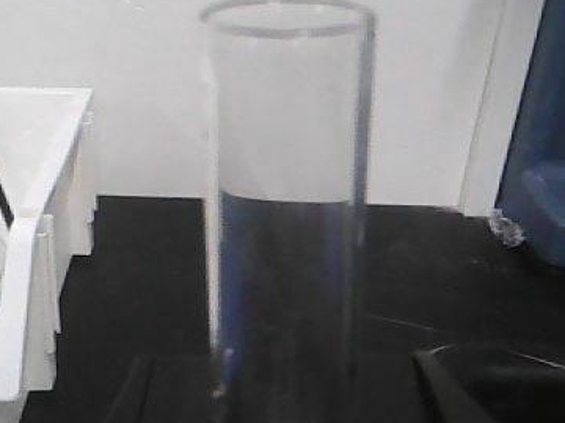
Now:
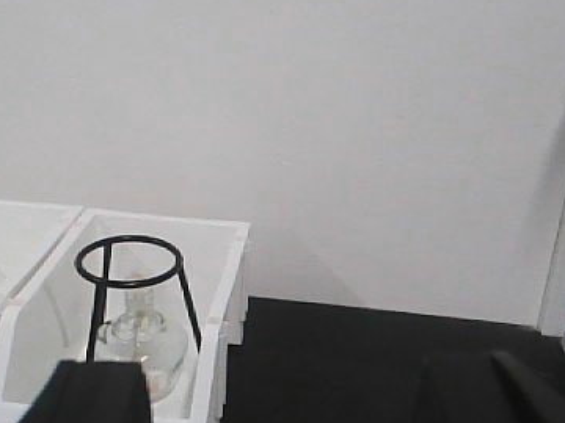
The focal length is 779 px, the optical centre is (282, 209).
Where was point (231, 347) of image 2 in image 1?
[76, 258]
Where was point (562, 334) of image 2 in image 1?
[489, 213]
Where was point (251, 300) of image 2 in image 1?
[103, 198]
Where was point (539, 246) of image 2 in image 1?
[460, 106]
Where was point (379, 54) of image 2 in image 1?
out of view
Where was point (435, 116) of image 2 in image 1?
out of view
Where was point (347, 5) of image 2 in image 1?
out of view
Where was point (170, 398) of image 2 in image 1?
out of view
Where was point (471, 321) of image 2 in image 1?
[381, 206]
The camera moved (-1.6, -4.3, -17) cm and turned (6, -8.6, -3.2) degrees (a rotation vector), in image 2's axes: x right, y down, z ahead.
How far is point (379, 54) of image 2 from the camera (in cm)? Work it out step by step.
Match in image 1: out of view, so can't triangulate
Depth by eye ≈ 69.3 cm
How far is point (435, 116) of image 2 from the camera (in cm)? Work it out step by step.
Match in image 1: out of view, so can't triangulate
Depth by eye ≈ 71.1 cm
